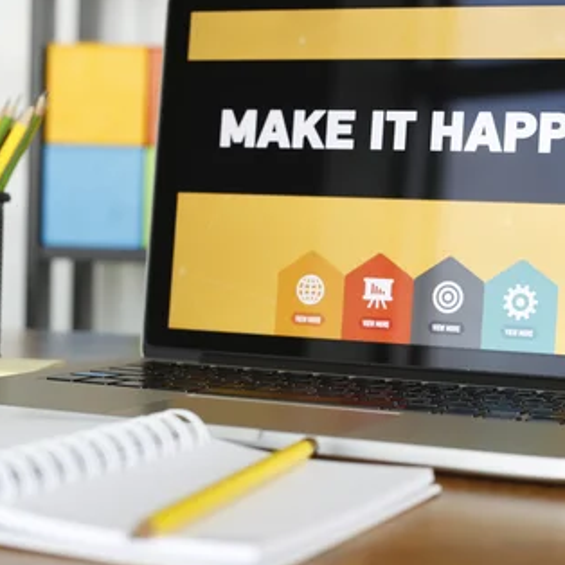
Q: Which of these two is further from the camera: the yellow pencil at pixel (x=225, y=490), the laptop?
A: The laptop
